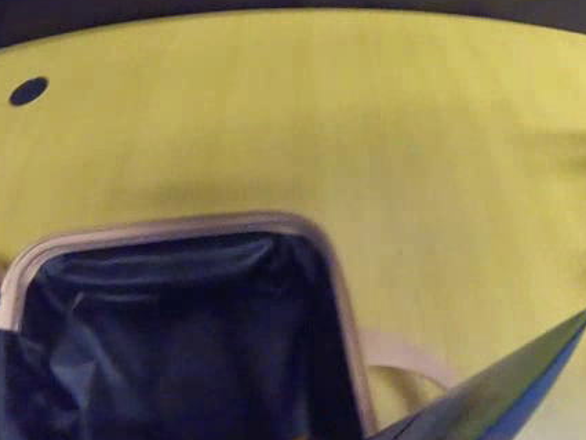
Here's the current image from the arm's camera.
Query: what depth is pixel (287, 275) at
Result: Around 0.285 meters
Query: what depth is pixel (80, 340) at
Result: Around 0.280 meters
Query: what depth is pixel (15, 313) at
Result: Around 0.249 meters
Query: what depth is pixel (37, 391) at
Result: Around 0.242 meters
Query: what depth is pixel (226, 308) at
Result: Around 0.288 meters
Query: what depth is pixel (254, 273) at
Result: Around 0.289 meters
